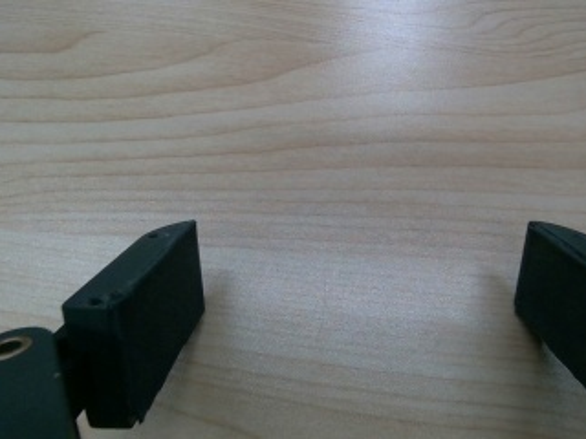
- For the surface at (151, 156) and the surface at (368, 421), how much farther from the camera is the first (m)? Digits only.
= 0.04
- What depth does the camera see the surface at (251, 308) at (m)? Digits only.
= 0.10
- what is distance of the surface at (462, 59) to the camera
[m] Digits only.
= 0.14
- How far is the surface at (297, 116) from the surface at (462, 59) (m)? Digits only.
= 0.07
